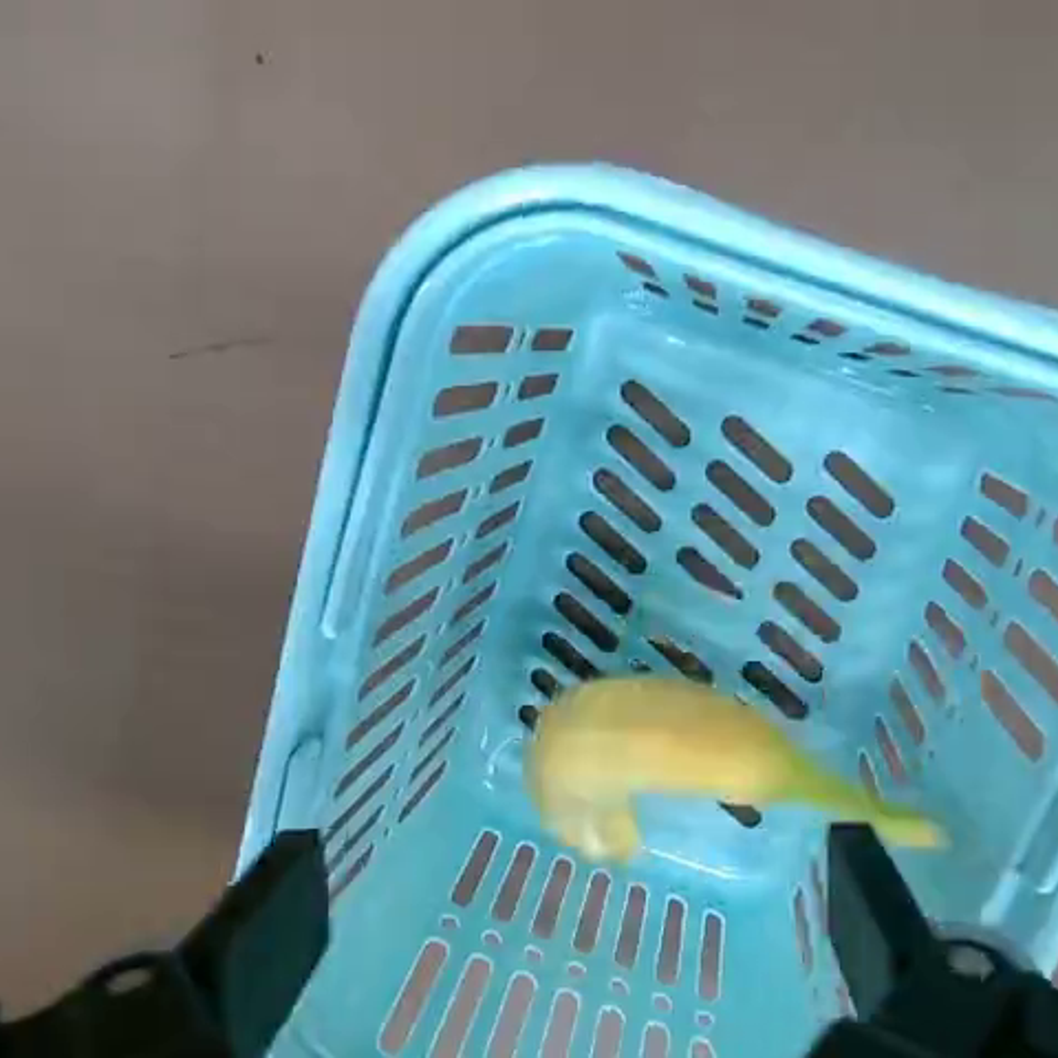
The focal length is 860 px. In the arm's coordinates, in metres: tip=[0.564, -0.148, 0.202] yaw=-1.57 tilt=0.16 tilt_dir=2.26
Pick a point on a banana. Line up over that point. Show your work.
Banana: at (684, 750)
Where the gripper would land: (672, 564)
Offset right in the picture ≈ 0.010 m
Offset up in the picture ≈ -0.045 m
Picture right, in the arm's axes = (cos(yaw), sin(yaw)) = (cos(-1.57), sin(-1.57)) = (0.001, -1.000)
Picture up, in the arm's axes = (-sin(yaw), cos(yaw)) = (1.000, 0.001)
Move = offset right * picture right + offset up * picture up = 0.010 * (0.001, -1.000) + (-0.045) * (1.000, 0.001) = (-0.045, -0.010) m
New position = tip + move = (0.564, -0.148) + (-0.045, -0.010) = (0.519, -0.158) m
Length of the move = sqrt((-0.045)^2 + (-0.010)^2) = 0.046 m
Lined up to begin with (within 0.02 m)? 0.046 >= 0.02, so no
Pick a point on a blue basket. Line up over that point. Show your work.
Blue basket: at (474, 243)
Where the gripper would land: (672, 564)
Offset right in the picture ≈ -0.031 m
Offset up in the picture ≈ 0.108 m
Picture right, in the arm's axes = (cos(yaw), sin(yaw)) = (cos(-1.57), sin(-1.57)) = (0.001, -1.000)
Picture up, in the arm's axes = (-sin(yaw), cos(yaw)) = (1.000, 0.001)
Move = offset right * picture right + offset up * picture up = -0.031 * (0.001, -1.000) + 0.108 * (1.000, 0.001) = (0.108, 0.031) m
New position = tip + move = (0.564, -0.148) + (0.108, 0.031) = (0.672, -0.117) m
Length of the move = sqrt(0.108^2 + 0.031^2) = 0.112 m
Lined up to begin with (within 0.02 m)? 0.112 >= 0.02, so no
